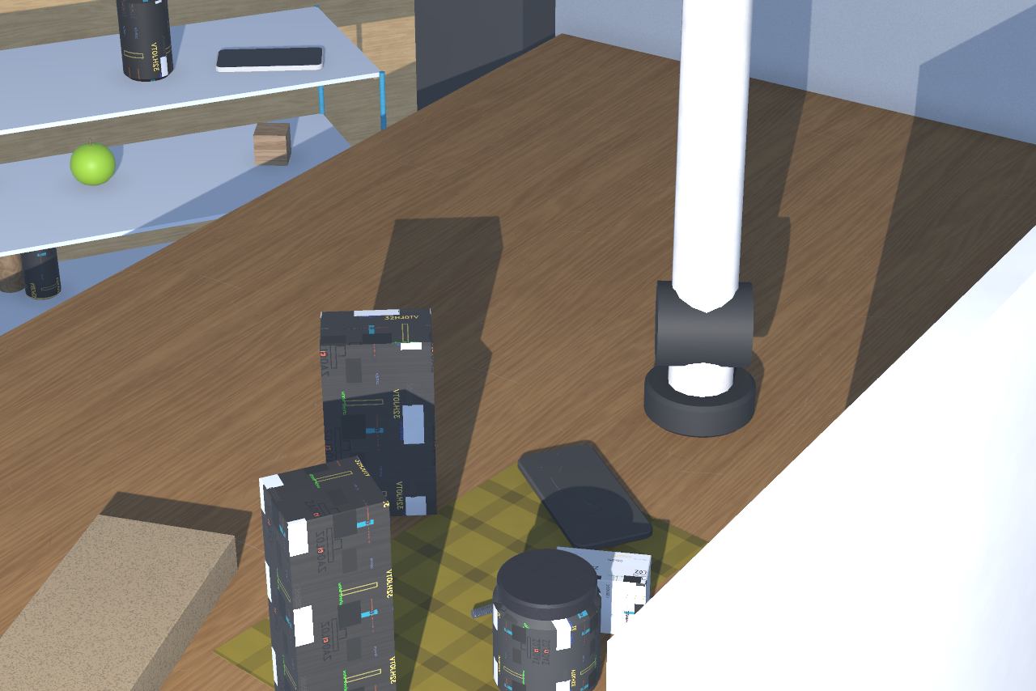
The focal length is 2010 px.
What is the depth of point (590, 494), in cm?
184.7
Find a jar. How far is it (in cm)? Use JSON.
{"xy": [546, 623], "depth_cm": 155.1}
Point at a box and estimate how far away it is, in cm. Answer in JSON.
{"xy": [382, 400], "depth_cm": 177.0}
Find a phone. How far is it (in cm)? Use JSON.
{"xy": [584, 498], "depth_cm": 184.2}
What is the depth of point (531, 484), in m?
1.868
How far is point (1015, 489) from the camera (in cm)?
112.0
